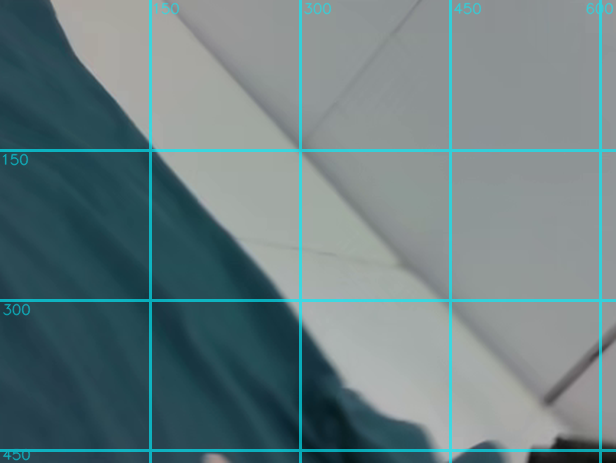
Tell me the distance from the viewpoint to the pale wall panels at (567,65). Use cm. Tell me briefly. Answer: Somewhere near 85.8 cm.
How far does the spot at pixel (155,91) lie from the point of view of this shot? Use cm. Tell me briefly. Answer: 79.2 cm from the camera.
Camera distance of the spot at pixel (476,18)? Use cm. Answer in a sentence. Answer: That's 91.0 cm.
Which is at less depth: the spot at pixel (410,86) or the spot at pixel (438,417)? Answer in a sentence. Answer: The spot at pixel (438,417) sits closer.
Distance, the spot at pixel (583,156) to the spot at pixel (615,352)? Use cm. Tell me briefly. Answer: Somewhere around 18.8 cm.
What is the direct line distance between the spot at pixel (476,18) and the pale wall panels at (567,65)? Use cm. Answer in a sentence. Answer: It comes to 11.2 cm.
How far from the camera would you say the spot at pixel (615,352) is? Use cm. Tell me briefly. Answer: Around 82.3 cm.
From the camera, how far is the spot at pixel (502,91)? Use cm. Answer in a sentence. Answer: The depth is 89.0 cm.
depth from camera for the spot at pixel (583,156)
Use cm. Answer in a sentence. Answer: It's about 84.6 cm away.
